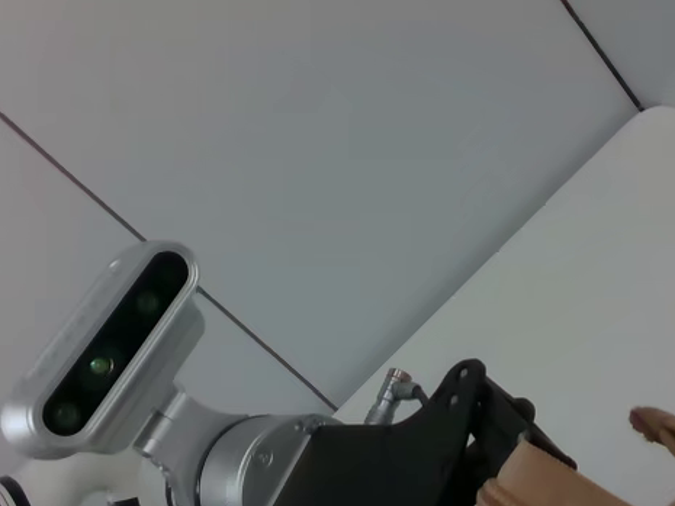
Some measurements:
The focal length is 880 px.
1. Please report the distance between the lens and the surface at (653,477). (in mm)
501
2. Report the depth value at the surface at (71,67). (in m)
0.686
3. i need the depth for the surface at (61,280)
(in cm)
73.3
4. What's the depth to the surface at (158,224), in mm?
739
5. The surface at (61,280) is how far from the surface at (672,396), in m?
0.480
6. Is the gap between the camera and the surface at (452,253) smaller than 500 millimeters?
no
